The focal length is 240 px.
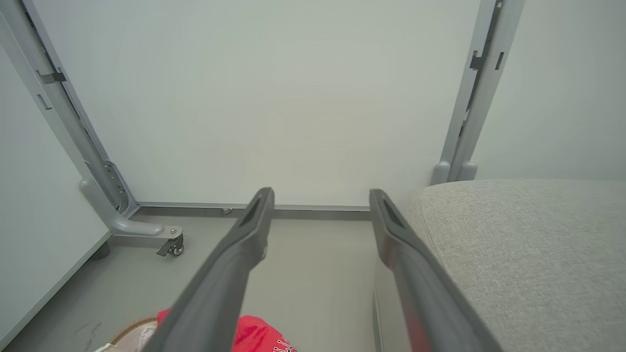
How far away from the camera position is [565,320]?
0.185 m

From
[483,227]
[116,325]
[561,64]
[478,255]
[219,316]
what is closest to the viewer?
[219,316]

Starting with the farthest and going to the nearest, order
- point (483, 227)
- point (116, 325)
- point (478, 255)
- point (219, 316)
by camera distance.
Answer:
point (116, 325) → point (483, 227) → point (478, 255) → point (219, 316)

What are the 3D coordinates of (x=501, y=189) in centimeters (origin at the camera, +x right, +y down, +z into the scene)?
(26.9, 2.1, 33.8)

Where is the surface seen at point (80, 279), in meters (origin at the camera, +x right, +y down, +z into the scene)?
(-0.653, 0.294, 0.641)

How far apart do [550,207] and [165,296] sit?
2.586 ft

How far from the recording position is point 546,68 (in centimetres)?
49.0

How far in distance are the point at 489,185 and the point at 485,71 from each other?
31.1 centimetres

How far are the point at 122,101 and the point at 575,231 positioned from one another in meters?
0.895

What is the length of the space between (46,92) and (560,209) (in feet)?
3.309

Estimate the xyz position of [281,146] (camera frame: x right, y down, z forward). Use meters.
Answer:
(-0.085, -0.076, 0.645)

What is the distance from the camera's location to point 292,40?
0.505 meters

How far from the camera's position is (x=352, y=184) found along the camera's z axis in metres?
0.692

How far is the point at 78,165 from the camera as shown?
1.931ft

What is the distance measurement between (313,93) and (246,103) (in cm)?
16.8

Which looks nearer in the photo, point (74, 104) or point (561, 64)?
point (561, 64)

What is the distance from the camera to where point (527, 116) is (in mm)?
549

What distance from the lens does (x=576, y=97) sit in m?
0.512

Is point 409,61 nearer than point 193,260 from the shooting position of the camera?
Yes

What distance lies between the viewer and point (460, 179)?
25.34 inches

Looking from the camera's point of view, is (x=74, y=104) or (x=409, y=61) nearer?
(x=409, y=61)

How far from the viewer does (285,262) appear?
668 millimetres

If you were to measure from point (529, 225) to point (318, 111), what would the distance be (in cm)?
44.8
